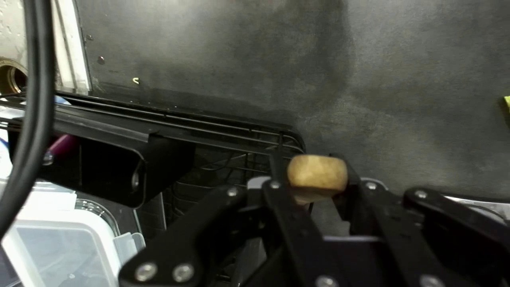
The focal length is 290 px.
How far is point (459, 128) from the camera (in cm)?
35.9
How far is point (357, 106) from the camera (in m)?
0.367
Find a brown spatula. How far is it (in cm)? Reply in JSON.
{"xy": [318, 173], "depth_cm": 13.2}
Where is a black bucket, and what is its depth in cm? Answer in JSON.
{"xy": [115, 168], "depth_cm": 28.1}
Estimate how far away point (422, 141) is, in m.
0.373
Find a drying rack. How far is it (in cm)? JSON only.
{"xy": [223, 126], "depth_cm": 34.8}
